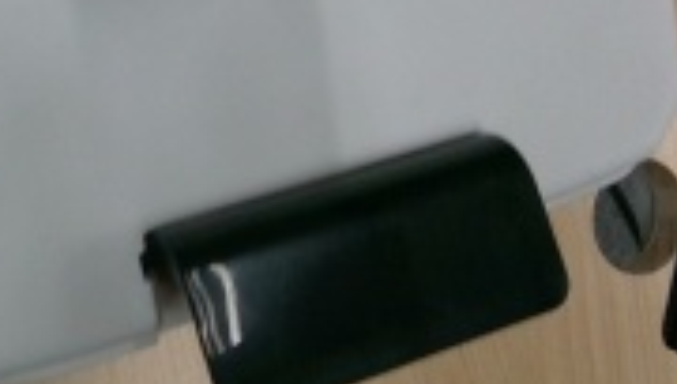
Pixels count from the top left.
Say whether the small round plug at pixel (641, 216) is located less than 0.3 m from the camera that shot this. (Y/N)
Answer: N
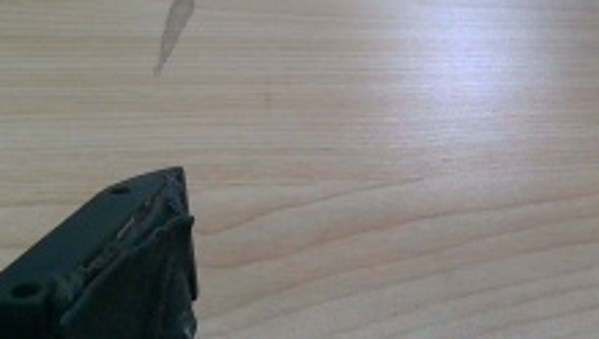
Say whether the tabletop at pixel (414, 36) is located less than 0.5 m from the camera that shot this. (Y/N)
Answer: Y
